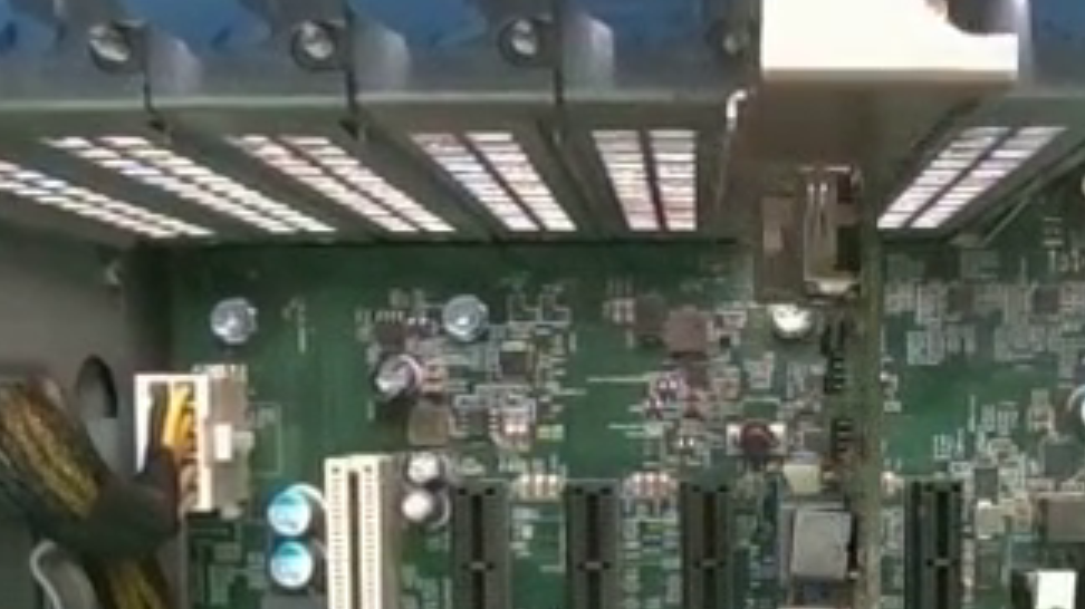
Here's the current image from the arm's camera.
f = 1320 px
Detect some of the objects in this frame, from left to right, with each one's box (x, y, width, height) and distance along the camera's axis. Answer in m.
blue silver capacitor: [265, 485, 60, 54], 0.232 m
blue silver capacitor: [268, 539, 53, 53], 0.233 m

